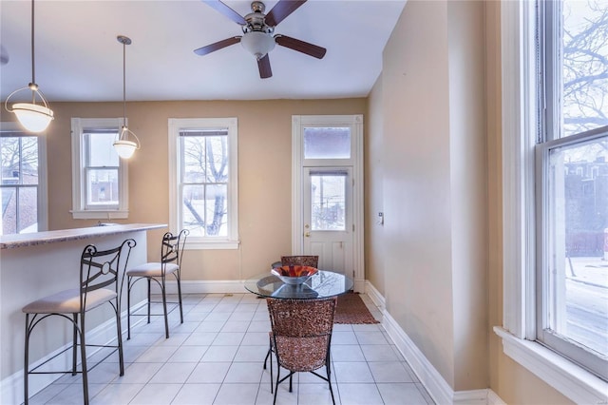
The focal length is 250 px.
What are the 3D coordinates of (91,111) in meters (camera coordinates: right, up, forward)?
(-3.28, 1.40, 3.90)

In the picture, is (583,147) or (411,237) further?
(411,237)

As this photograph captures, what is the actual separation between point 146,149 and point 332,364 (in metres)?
3.86

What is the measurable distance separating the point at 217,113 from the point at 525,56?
3.64 m

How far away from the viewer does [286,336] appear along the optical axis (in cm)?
156

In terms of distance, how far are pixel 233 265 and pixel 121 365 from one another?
1957mm

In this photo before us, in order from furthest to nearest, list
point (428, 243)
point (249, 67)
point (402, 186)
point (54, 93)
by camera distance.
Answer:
point (54, 93), point (249, 67), point (402, 186), point (428, 243)

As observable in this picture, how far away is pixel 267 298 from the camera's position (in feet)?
5.51

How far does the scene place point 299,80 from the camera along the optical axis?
331cm

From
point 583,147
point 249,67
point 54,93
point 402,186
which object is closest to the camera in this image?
point 583,147

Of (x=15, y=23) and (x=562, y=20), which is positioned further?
(x=15, y=23)

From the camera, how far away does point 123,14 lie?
7.20 feet

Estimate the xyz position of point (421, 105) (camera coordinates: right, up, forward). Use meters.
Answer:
(0.86, 0.72, 1.86)

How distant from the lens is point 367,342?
2418 millimetres

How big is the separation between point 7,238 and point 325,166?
3.24 m

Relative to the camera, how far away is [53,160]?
3846 millimetres

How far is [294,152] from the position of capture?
12.6 feet

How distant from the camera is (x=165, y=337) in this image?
254 cm

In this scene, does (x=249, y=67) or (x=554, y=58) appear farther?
(x=249, y=67)

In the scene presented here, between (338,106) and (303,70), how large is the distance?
963 millimetres

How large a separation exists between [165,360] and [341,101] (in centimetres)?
380

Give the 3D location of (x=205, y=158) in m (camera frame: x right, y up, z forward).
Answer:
(-1.53, 0.69, 3.92)

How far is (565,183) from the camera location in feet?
3.94
